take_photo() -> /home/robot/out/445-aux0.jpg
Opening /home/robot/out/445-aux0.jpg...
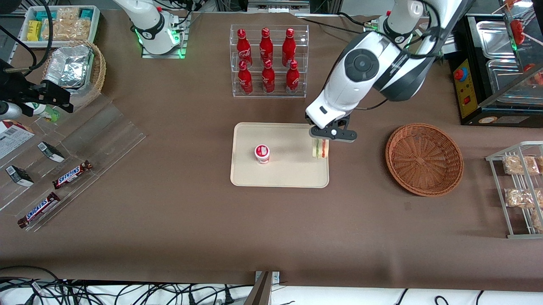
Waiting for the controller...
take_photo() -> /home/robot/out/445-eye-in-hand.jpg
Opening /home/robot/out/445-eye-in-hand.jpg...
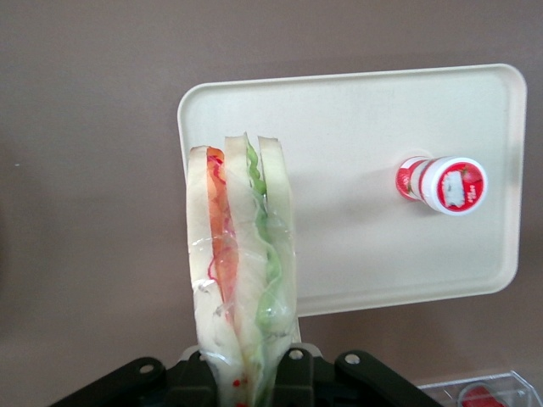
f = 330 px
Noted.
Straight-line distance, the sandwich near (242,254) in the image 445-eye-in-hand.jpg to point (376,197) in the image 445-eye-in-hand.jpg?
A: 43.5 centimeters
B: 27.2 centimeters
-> B
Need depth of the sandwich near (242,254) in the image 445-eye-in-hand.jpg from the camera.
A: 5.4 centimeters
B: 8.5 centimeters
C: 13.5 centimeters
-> C
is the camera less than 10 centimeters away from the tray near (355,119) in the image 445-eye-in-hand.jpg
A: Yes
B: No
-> B
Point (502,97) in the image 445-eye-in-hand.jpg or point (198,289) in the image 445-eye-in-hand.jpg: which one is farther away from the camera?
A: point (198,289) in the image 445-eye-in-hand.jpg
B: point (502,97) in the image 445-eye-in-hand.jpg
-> B
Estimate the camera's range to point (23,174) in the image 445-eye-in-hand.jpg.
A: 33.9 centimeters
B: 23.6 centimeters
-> A
